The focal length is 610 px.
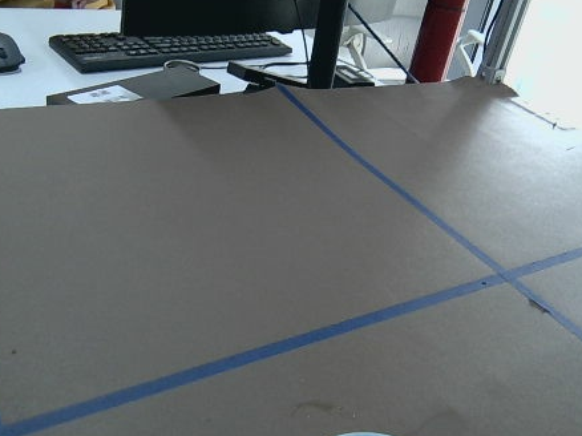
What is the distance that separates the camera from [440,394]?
39.3 cm

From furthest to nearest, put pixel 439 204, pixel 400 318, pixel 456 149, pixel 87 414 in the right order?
pixel 456 149, pixel 439 204, pixel 400 318, pixel 87 414

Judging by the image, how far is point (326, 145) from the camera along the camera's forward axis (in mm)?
690

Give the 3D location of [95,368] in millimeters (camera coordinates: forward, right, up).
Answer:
(363, -116, -90)

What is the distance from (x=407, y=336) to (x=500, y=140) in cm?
44.6

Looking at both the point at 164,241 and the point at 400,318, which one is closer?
the point at 400,318

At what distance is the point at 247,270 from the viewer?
1.544 ft

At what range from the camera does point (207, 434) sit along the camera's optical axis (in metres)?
0.34

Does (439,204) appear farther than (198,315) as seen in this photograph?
Yes

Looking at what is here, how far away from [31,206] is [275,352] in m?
0.24

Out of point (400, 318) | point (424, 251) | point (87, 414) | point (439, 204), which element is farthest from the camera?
point (439, 204)

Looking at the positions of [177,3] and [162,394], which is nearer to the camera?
[162,394]

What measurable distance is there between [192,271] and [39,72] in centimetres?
66.4

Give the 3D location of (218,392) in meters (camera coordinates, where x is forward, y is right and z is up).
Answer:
(0.364, -0.043, -0.104)

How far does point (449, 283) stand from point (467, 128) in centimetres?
37.1

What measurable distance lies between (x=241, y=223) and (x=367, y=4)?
0.63 m

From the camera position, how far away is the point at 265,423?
0.35 m

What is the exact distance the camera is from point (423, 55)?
996mm

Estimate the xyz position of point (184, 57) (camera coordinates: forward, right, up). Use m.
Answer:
(1.101, -0.190, 0.285)

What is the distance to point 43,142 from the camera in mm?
587

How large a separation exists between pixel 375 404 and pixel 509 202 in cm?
35.0

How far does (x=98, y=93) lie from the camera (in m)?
0.78

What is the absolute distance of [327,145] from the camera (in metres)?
0.69
